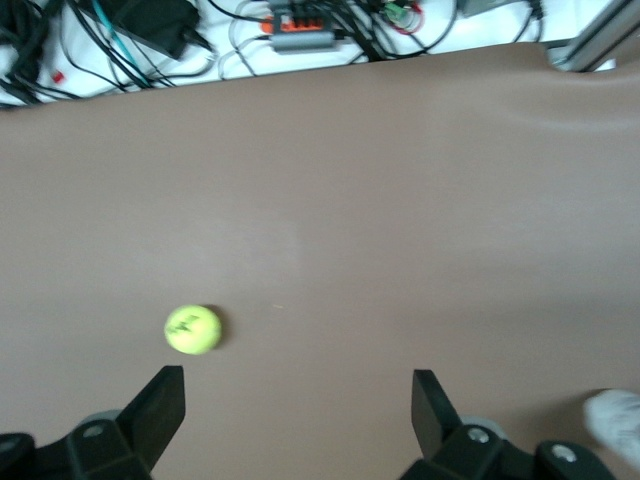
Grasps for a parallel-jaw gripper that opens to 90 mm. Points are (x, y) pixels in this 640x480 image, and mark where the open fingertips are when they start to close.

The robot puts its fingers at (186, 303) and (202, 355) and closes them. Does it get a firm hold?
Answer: Yes

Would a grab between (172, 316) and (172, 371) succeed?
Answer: No

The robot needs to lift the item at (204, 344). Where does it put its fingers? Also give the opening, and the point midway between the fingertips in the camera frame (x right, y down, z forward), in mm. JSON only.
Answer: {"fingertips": [[184, 300], [206, 357]], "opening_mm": 88, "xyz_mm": [-184, 122, 558]}

